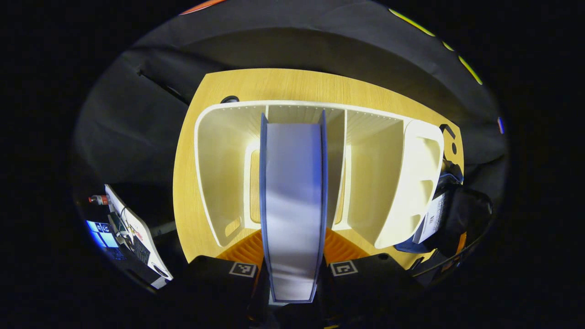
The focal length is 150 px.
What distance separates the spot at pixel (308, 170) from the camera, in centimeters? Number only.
9.6

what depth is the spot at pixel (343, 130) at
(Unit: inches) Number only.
5.7

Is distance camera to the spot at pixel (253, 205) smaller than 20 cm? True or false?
false

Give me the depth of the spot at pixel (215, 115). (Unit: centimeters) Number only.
14.0

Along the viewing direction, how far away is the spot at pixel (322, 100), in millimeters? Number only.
320

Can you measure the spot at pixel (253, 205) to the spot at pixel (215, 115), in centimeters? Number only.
22.9

